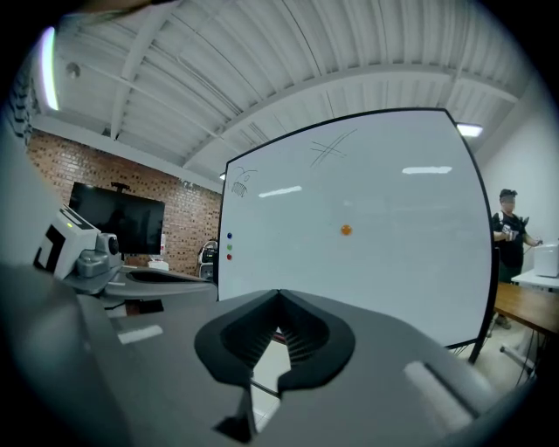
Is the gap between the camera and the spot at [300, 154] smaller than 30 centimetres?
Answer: no
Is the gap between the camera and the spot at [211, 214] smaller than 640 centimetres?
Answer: yes
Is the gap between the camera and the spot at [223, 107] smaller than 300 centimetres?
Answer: yes
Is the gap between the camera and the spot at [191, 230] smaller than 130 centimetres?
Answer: no
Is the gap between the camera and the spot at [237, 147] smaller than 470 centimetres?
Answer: yes
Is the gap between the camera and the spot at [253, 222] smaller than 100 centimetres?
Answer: yes
